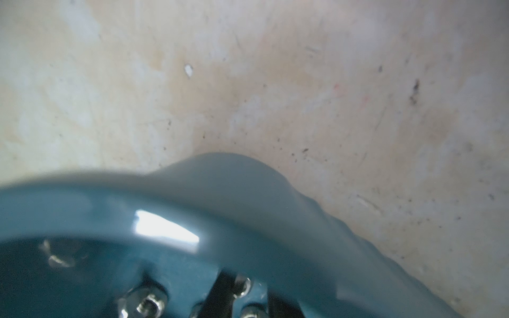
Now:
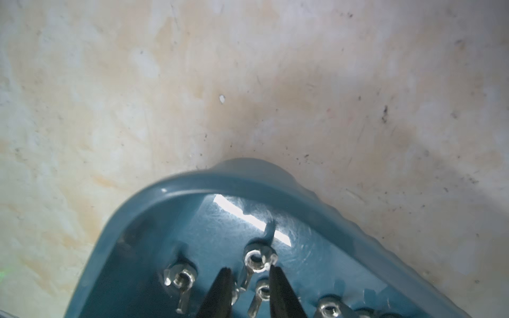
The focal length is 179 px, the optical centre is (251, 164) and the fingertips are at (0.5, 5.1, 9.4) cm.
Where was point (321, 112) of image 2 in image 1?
[326, 89]
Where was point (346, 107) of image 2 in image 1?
[361, 81]
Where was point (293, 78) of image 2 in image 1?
[287, 39]
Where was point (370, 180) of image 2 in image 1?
[389, 183]
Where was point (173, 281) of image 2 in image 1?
[136, 309]
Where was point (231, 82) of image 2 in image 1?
[200, 45]
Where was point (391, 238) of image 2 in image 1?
[414, 258]
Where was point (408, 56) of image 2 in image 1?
[453, 6]
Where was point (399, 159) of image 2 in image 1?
[430, 155]
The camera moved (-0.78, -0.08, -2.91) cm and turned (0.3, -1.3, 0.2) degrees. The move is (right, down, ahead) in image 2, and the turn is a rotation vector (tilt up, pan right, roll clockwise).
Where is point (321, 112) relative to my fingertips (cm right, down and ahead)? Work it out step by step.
In image 1: (326, 89)
Lens distortion: small
Without the rotation = (326, 89) rotated by (-0.3, 1.3, -0.2) degrees = (330, 89)
Parallax in y = 89 - 112 = -23 px
Pixels from centre = 89 - 164 = -75 px
Depth = (focal length × move down - pixels from centre × move ahead) / parallax = (179 × (-0.08) - (-75) × (-2.91)) / (-23) = (-14.32 - 218.25) / (-23) = -232.57 / (-23) = 10.1 cm
Right of the camera = (x - centre x) × depth / focal length = (321 - 251) × 10.1 / 179 = 3.9 cm
Down from the camera = (y - centre y) × depth / focal length = (112 - 164) × 10.1 / 179 = -2.9 cm
Offset = (right, down, depth) - fingertips = (3.9, -2.9, 10.1) - (0.5, 5.1, 9.4) = (3.4, -8.0, 0.7) cm
Between the fingers? no
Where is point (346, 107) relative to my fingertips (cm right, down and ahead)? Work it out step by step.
In image 1: (361, 81)
Lens distortion: small
Without the rotation = (361, 81) rotated by (-0.3, 1.3, -0.2) degrees = (366, 81)
Parallax in y = 81 - 107 = -26 px
Pixels from centre = 81 - 164 = -83 px
Depth = (focal length × move down - pixels from centre × move ahead) / parallax = (179 × (-0.08) - (-83) × (-2.91)) / (-26) = (-14.32 - 241.53) / (-26) = -255.85 / (-26) = 9.8 cm
Right of the camera ≈ 5.3 cm
Down from the camera ≈ -3.0 cm
Offset = (right, down, depth) - fingertips = (5.3, -3.0, 9.8) - (0.5, 5.1, 9.4) = (4.8, -8.1, 0.4) cm
Between the fingers? no
